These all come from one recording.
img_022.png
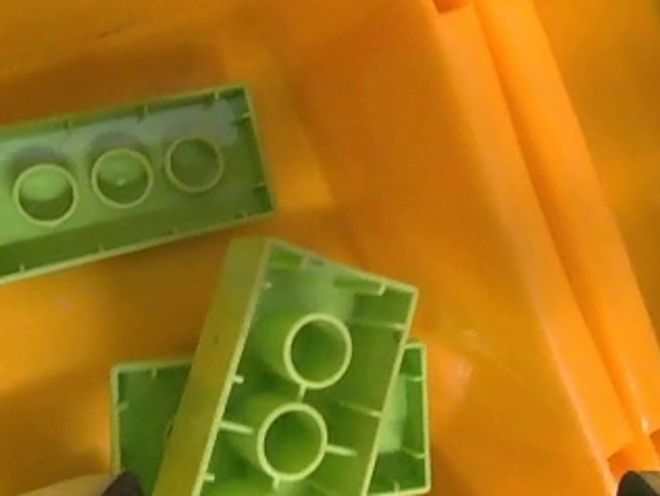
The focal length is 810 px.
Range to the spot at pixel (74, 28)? 16.3 cm
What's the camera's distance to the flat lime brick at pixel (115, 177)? 17.9 cm
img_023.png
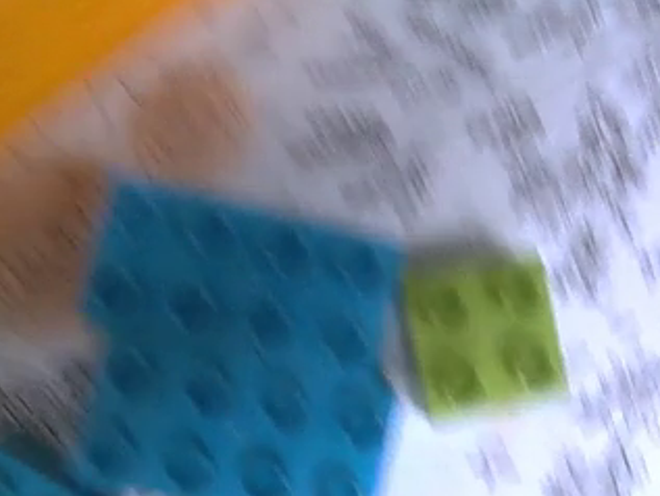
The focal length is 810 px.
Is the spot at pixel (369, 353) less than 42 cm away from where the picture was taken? yes
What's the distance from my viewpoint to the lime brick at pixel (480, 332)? 17.3 cm
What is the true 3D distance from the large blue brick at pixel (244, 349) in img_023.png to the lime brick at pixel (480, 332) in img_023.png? 5.0 cm
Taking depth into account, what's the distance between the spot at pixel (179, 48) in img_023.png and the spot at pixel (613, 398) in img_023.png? 13.4 cm
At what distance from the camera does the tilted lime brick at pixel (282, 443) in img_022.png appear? 14.9 cm
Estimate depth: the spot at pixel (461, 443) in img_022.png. 19.1 cm
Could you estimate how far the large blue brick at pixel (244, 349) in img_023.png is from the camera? 17.0 cm
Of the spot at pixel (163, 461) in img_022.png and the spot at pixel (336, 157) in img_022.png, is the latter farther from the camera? yes
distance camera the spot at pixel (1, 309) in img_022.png 18.1 cm
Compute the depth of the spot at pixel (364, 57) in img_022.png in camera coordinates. 15.7 cm
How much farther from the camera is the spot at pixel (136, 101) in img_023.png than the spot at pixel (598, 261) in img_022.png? 5.0 cm
